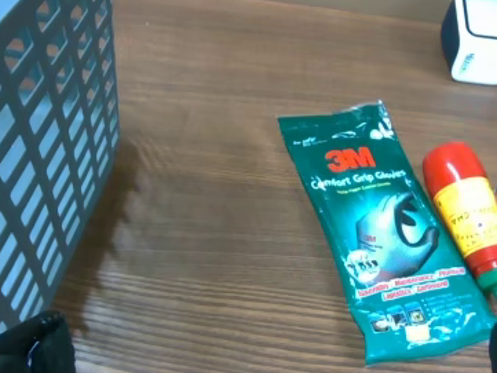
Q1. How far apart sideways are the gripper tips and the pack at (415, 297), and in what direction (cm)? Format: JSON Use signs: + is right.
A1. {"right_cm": 11.2}

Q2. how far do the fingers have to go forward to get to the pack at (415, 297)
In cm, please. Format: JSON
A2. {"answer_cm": 23.9}

